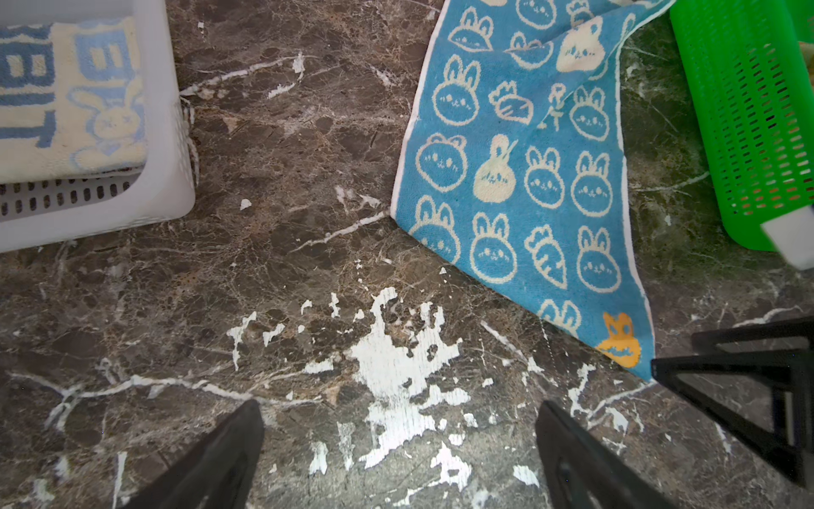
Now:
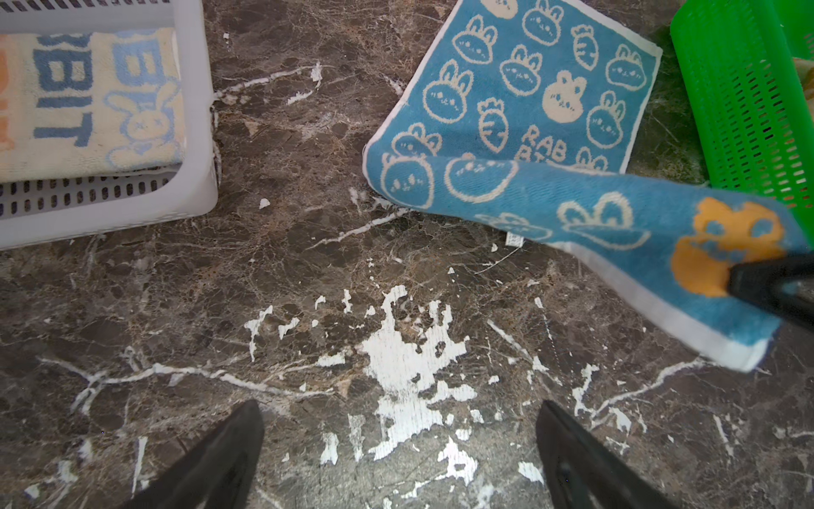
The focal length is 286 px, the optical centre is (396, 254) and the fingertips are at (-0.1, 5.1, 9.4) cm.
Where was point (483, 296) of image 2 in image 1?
[476, 296]
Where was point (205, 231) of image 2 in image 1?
[183, 235]
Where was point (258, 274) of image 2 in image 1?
[240, 279]
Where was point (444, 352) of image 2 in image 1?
[436, 356]
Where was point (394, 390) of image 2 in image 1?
[385, 395]
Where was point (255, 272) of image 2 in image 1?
[236, 277]
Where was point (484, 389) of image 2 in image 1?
[478, 392]
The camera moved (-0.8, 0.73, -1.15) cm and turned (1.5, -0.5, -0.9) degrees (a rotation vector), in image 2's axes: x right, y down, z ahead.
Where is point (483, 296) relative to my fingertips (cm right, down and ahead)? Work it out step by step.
Match in image 1: (476, 296)
Lens distortion: small
Without the rotation = (476, 296) rotated by (-1.5, 0.5, 0.9) degrees = (478, 305)
Disparity in y = 305 - 296 = 9 px, too small to triangulate
Estimated depth ≈ 28.4 cm
Right of the camera ≈ 8.7 cm
Down from the camera ≈ 3.9 cm
From the fingertips = (right, down, depth) - fingertips = (8.7, 3.9, 28.4) - (-0.1, 5.1, 9.4) = (8.8, -1.2, 19.0) cm
If I closed now, would that point be between the fingertips? no
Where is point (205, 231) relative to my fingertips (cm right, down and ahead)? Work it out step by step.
Match in image 1: (183, 235)
Lens distortion: small
Without the rotation = (183, 235) rotated by (-1.5, 0.5, 0.9) degrees = (187, 239)
Disparity in x = 187 - 205 = -18 px
Pixels from centre = 187 - 396 = -209 px
Depth = (focal length · move right - pixels from centre · move ahead) / disparity = (286 · (-0.8) - (-209) · (-1.15)) / (-18) = (-228.8 - 240.35) / (-18) = -469.15 / (-18) = 26.1 cm
Right of the camera = (x - centre x) · depth / focal length = (205 - 396) · 26.1 / 286 = -17.4 cm
Down from the camera = (y - centre y) · depth / focal length = (231 - 254) · 26.1 / 286 = -2.1 cm
From the fingertips = (right, down, depth) - fingertips = (-17.4, -2.1, 26.1) - (-0.1, 5.1, 9.4) = (-17.3, -7.2, 16.7) cm
If I closed now, would that point be between the fingertips? no
